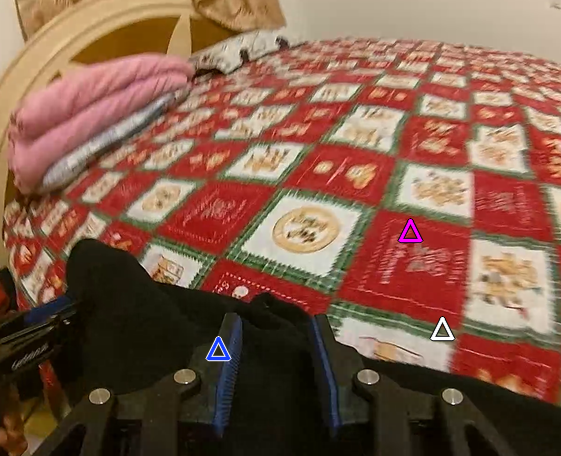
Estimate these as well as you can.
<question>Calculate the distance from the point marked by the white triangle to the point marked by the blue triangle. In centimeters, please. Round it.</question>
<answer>approx 14 cm</answer>
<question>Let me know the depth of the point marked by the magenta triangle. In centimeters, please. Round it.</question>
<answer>Estimated at 21 cm.</answer>
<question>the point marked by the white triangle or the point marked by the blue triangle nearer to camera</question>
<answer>Pretty sure it's the point marked by the blue triangle.</answer>
